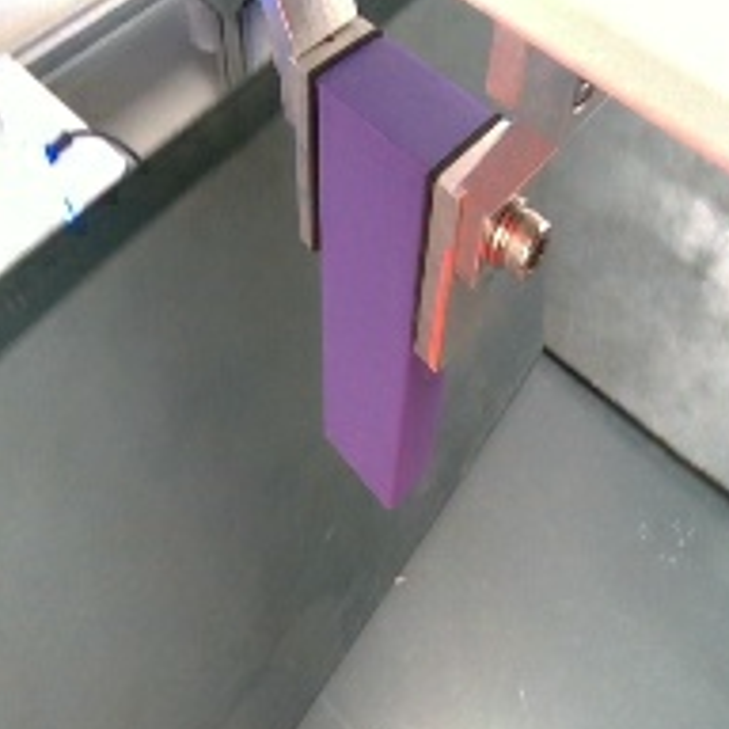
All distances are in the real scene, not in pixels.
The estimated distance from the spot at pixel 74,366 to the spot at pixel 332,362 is 136 mm.
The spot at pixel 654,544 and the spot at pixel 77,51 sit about 684 mm from each other.
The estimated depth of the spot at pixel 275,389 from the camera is 316 mm.
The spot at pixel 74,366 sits 256 mm from the camera.
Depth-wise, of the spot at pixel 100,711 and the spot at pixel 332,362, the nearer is the spot at pixel 332,362.
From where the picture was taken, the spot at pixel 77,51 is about 668 mm away.
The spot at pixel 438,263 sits 127 mm from the camera.
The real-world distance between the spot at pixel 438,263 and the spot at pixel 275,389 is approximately 200 mm.
